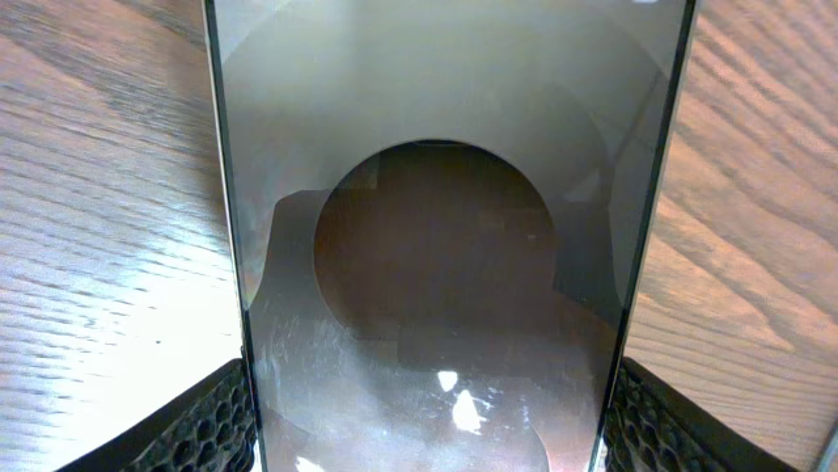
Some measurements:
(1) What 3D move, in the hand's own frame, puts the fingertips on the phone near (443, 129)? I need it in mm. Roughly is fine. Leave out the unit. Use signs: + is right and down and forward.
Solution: [+4, -57, +1]
